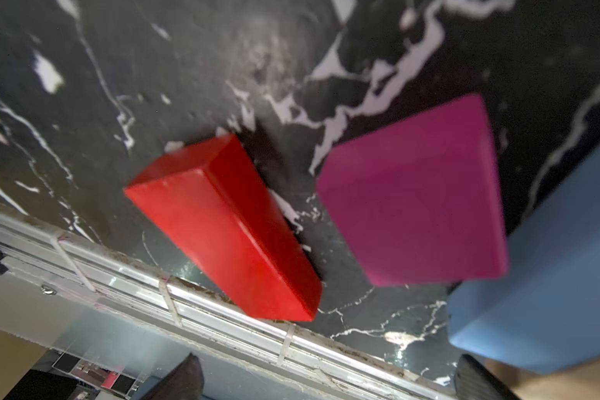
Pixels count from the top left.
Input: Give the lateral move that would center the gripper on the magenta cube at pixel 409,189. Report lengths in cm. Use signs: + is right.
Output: 1.3
